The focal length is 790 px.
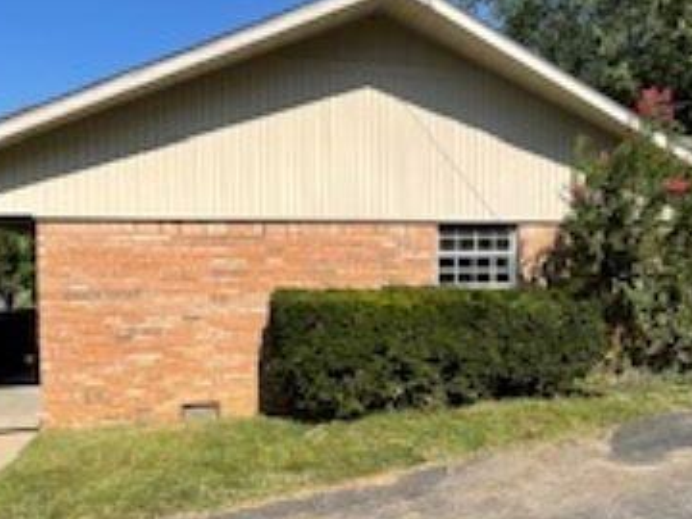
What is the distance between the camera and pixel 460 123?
10.9 meters

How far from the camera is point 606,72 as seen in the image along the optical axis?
24617mm

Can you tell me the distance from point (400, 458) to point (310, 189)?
4182mm

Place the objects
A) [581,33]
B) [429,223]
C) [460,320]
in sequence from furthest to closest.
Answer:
[581,33], [429,223], [460,320]

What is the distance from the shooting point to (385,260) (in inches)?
417

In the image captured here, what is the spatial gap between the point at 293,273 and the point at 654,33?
18723 mm

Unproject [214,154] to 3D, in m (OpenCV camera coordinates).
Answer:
(-1.63, -1.30, 10.02)

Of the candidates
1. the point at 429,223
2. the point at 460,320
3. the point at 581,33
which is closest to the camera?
the point at 460,320

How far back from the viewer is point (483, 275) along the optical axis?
11.1 m

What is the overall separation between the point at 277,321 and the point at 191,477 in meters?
2.54

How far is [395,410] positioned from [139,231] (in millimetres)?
3804

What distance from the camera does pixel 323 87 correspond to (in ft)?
34.2

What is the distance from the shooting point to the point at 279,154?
10212 millimetres

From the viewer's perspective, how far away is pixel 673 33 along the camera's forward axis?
23591 mm

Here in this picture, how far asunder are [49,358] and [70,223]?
1630 millimetres

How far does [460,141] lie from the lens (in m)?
10.9

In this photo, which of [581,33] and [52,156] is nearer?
[52,156]

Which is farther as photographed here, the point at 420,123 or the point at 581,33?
the point at 581,33

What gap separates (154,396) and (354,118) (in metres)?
4.39

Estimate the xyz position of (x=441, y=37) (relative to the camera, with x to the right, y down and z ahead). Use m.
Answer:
(1.29, -2.98, 10.81)

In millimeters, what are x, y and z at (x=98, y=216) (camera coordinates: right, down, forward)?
(-2968, -511, 9687)

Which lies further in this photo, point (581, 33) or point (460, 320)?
point (581, 33)

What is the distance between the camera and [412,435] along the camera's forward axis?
7.99 metres
